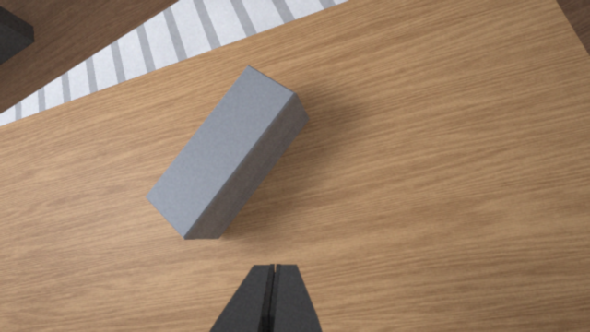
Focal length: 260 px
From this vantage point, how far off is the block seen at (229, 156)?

About 17.8 cm.

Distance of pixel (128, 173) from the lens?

About 25.5 cm.

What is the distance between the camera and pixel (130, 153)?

About 26.1 cm.

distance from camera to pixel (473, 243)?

About 16.6 cm.

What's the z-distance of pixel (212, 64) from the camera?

About 26.2 cm.

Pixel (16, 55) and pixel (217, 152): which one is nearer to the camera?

Pixel (217, 152).

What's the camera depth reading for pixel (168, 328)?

About 20.5 cm.

